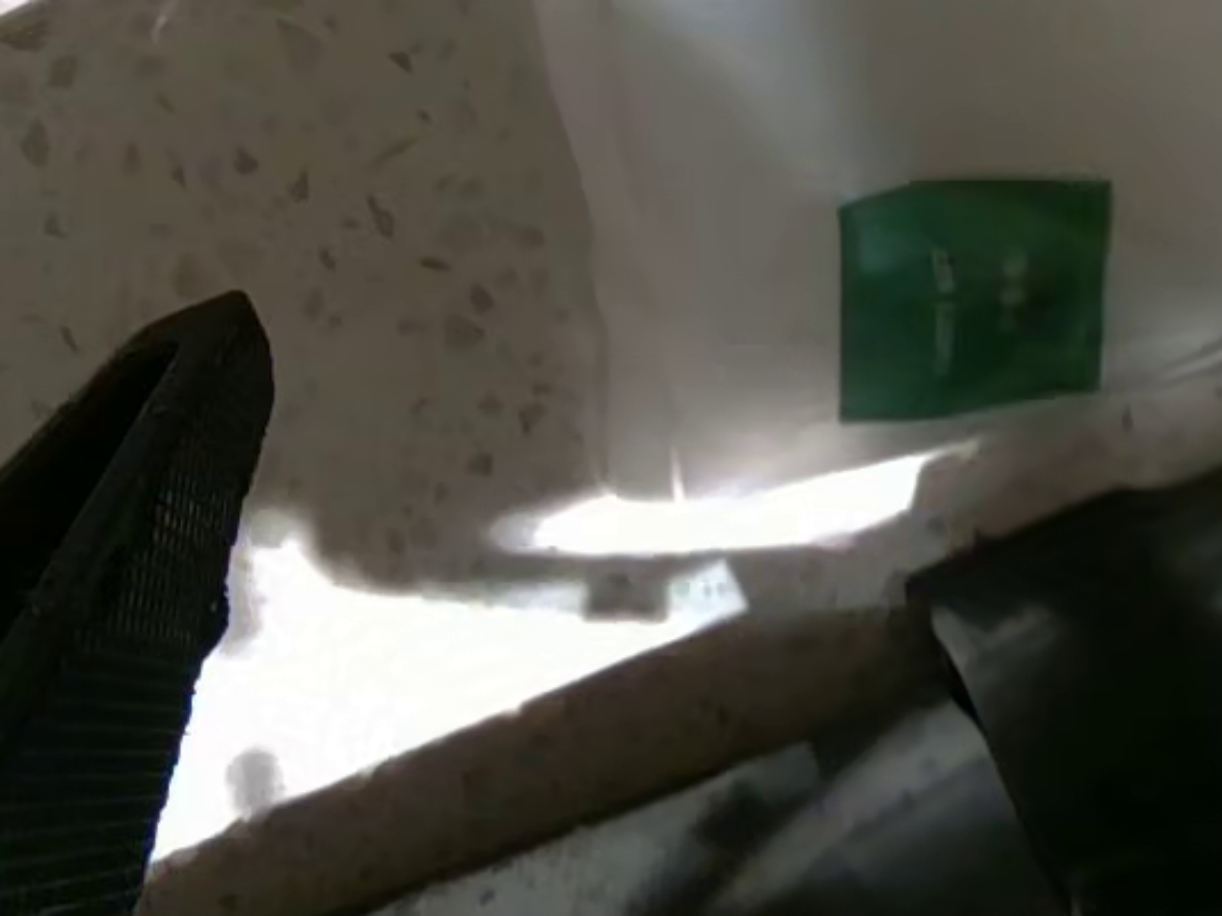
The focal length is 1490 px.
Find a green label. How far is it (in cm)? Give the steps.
Position in the image: (976, 261)
Opposite edges: (842, 301), (1102, 298)
Size in the image = sqrt((1102 - 842)**2 + (301 - 298)**2) = 260 px
Physical size ~ 2.6 cm
Depth = focal length * physical size / size in the image = 1490 * 2.6 / 260 = 14.9 cm
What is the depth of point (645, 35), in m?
0.131
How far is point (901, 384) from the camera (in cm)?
15.5
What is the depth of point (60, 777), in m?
0.090
